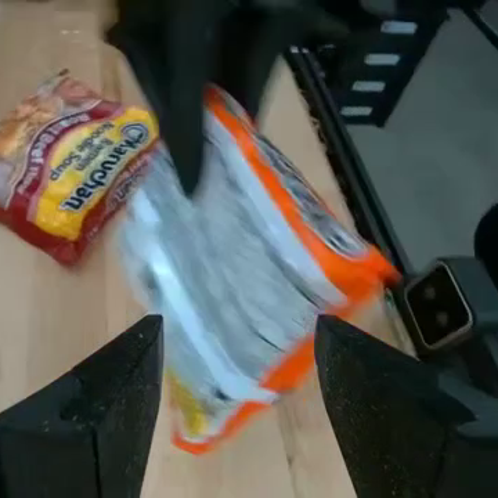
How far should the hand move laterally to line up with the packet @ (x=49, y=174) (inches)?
4.6 inches left
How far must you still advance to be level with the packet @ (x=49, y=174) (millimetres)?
~222 millimetres
